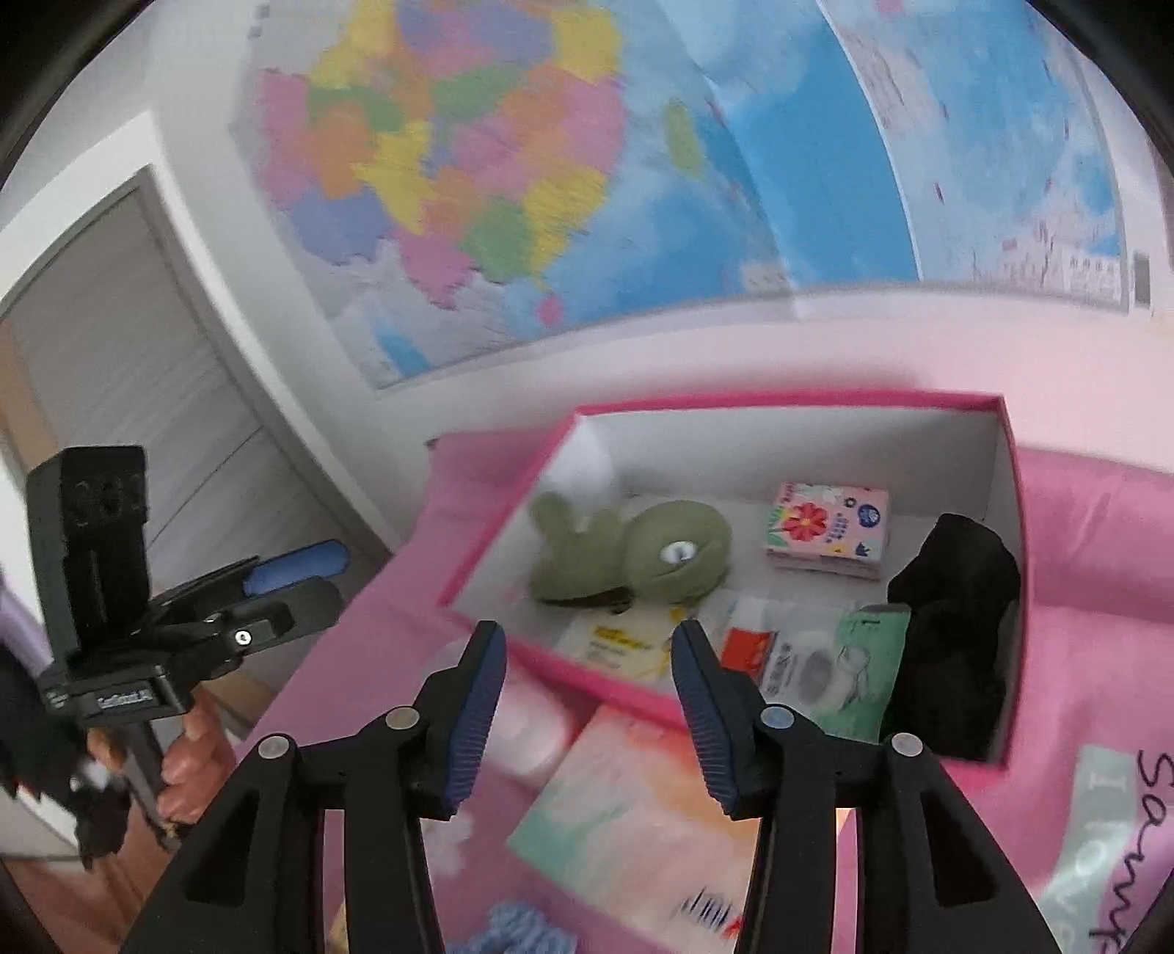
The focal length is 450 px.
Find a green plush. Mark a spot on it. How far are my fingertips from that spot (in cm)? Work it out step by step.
Where the fingertips would meet: at (593, 642), depth ≈ 12.9 cm
Green plush: at (670, 555), depth ≈ 24.3 cm
Ahead = object depth − fingertip depth = 24.3 − 12.9 = 11.4 cm
Right of the fingertips ≈ 4.3 cm
Down from the fingertips ≈ -1.6 cm
Distance = √(ahead² + right² + down²) = √(11.4² + 4.3² + (-1.6)²) = 12.3 cm
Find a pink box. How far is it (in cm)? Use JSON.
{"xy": [821, 528], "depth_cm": 23.6}
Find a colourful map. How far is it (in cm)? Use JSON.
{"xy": [478, 177], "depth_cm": 26.8}
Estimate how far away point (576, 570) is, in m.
0.273
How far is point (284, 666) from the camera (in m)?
1.175
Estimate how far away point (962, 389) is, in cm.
18.4
